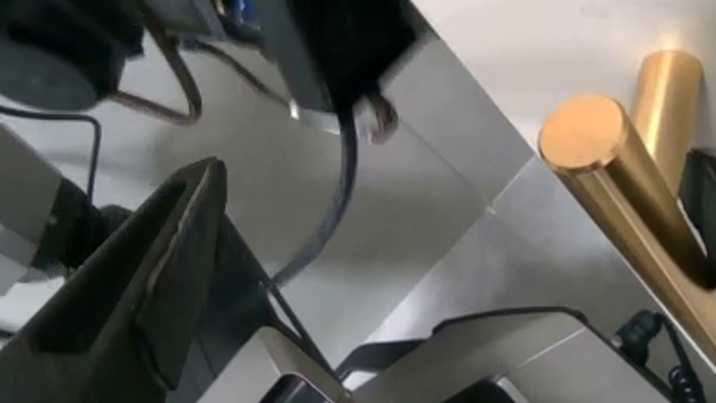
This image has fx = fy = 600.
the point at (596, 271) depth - 80.2 centimetres
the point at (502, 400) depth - 70.3 centimetres
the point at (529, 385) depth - 70.5 centimetres
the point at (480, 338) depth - 76.4 centimetres
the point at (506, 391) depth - 70.9 centimetres
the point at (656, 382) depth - 66.0 centimetres
